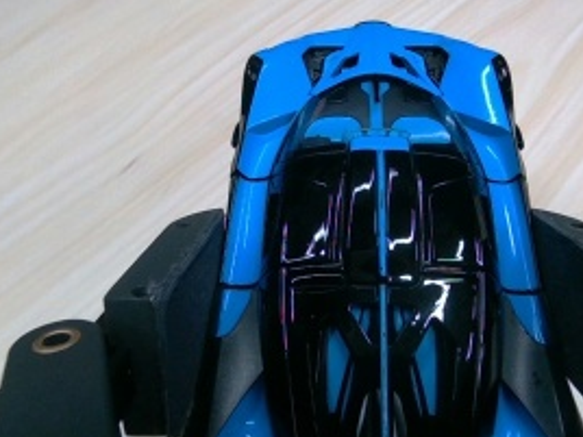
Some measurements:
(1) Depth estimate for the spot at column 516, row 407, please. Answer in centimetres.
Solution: 6.6 centimetres.
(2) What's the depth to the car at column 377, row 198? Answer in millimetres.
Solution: 77 millimetres.
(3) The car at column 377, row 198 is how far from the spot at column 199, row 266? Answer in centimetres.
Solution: 3.0 centimetres.
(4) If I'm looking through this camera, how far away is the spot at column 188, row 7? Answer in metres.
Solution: 0.298 metres.
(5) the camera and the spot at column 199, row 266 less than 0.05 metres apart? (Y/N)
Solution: N.
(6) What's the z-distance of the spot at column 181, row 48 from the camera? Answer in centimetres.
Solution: 27.4 centimetres.
